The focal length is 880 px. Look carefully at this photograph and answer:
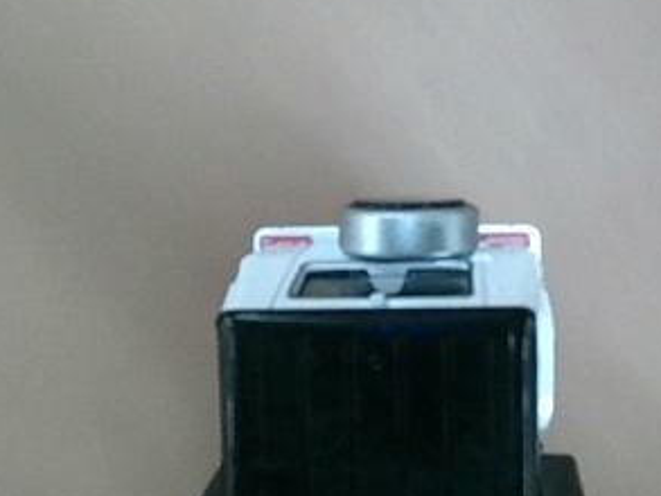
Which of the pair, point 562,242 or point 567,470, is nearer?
point 567,470

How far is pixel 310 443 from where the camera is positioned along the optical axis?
11.8cm

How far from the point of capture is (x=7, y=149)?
0.310m

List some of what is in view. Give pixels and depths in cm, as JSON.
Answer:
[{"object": "jeep toy", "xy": [389, 409], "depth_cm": 11.5}]

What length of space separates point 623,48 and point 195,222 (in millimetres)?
159

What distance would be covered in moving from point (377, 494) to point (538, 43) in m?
0.212

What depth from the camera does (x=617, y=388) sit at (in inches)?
11.99

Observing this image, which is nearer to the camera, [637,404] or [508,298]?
[508,298]

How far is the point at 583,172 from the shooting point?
29.5cm

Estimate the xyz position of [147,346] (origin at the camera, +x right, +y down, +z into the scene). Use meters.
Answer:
(-0.061, 0.033, 0.315)

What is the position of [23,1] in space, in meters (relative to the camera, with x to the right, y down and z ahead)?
(-0.101, -0.083, 0.303)

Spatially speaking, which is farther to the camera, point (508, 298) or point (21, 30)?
point (21, 30)

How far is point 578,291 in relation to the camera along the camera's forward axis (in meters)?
0.301

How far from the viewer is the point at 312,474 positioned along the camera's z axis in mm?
118

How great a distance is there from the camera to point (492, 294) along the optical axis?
116 millimetres

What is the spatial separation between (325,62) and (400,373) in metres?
0.199

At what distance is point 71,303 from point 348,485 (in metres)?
0.217

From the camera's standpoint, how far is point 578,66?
29.1cm
